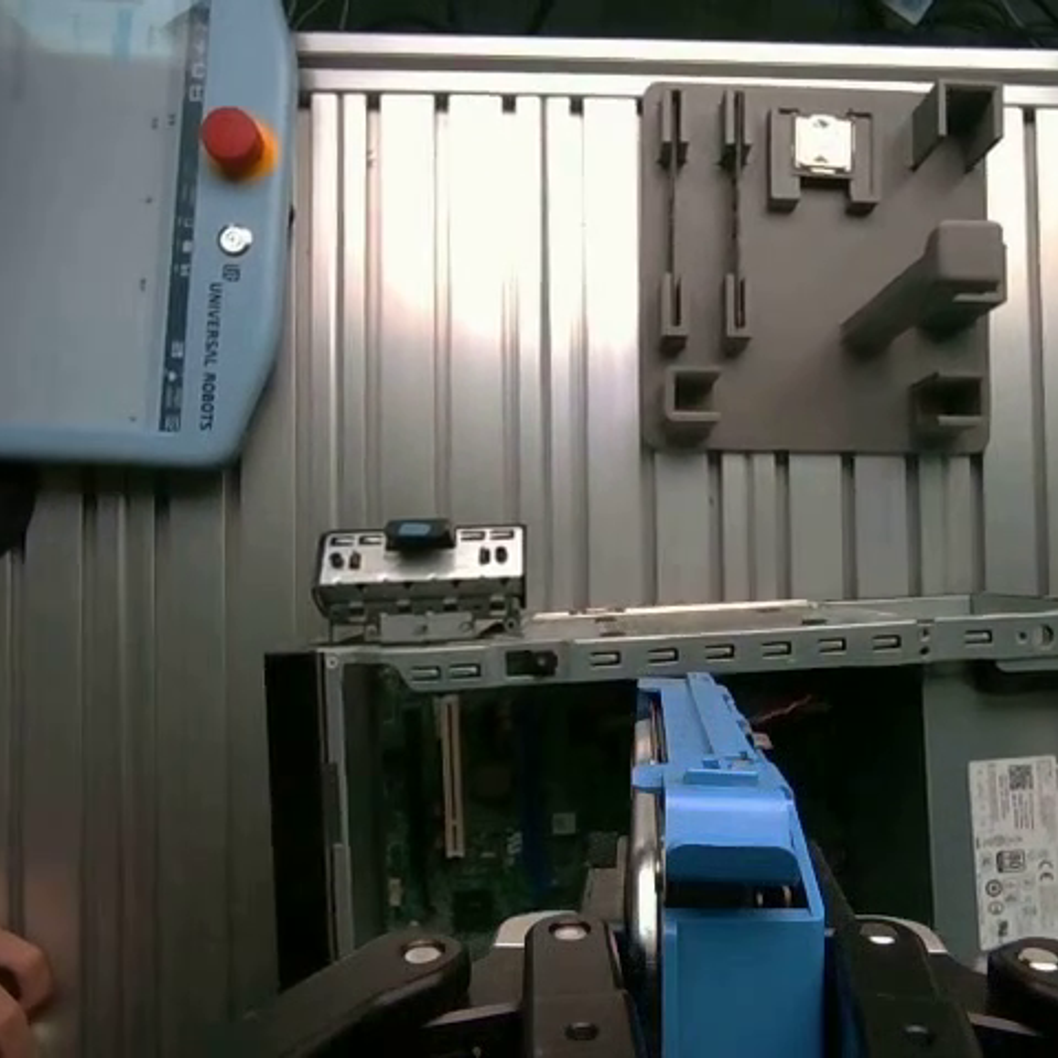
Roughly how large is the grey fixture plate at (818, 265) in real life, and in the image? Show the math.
Real size ≈ 21.7 cm
Edges: (822, 87), (822, 452)
Apparent size = 452 - 87 = 365 px
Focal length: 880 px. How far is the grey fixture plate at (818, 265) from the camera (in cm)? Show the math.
Distance from the camera = focal length × real size / apparent size = 880 × 21.7 / 365 = 52.3 cm
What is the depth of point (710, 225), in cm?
50.8
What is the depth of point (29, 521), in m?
0.488
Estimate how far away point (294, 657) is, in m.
0.326
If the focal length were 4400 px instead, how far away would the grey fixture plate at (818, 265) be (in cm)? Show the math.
Distance from the camera = focal length × real size / apparent size = 4400 × 21.7 / 365 = 261.6 cm
